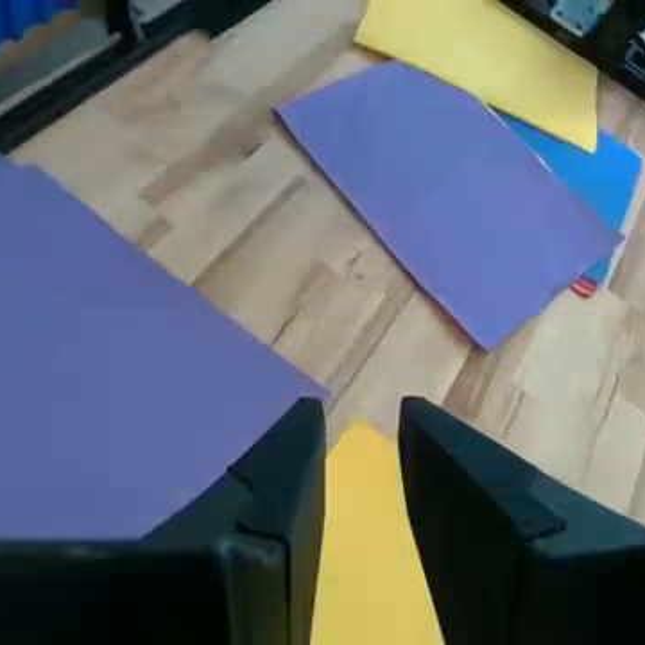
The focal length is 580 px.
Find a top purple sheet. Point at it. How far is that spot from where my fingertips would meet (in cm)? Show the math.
Where the fingertips would meet: pixel (368, 430), depth ≈ 11.0 cm
Top purple sheet: pixel (482, 224), depth ≈ 57.6 cm
Ahead = object depth − fingertip depth = 57.6 − 11.0 = 46.6 cm
Right of the fingertips ≈ 15.7 cm
Down from the fingertips ≈ -12.2 cm
Straight-line distance = √(ahead² + right² + down²) = √(46.6² + 15.7² + (-12.2)²) = 50.7 cm
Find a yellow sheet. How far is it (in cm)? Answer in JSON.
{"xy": [463, 38], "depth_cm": 71.2}
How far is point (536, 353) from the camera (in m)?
0.528
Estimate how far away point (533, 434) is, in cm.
49.1
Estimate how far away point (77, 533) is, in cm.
36.8
